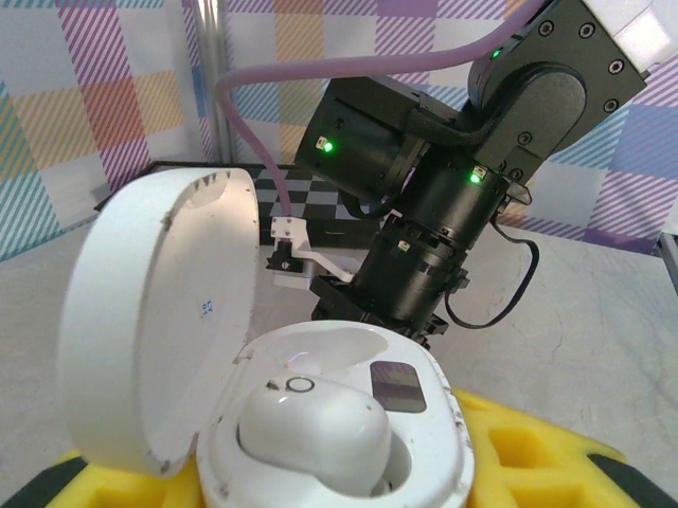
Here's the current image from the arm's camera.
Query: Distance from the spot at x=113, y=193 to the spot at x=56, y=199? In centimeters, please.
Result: ~8.8 cm
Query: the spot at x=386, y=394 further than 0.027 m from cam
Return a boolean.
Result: true
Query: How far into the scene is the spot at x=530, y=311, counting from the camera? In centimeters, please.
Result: ~41.7 cm
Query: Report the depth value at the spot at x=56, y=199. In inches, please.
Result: ~21.5 in
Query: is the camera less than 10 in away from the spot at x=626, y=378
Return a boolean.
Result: false
